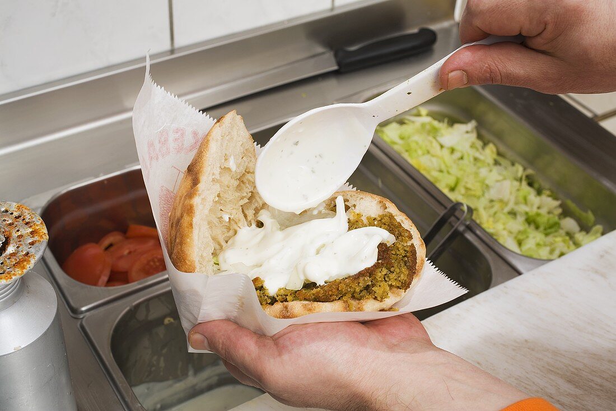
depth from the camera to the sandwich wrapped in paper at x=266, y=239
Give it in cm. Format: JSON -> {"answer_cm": 56.9}
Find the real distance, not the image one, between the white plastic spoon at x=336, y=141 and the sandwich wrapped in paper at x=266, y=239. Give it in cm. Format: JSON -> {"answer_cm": 8.0}
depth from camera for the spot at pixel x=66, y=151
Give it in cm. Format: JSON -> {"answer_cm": 73.1}
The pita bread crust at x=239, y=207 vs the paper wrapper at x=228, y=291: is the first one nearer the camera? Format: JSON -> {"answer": false}
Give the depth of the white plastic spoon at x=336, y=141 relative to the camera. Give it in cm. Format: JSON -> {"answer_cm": 58.3}
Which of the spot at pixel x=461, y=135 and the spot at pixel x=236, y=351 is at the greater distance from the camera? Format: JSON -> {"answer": "spot at pixel x=461, y=135"}
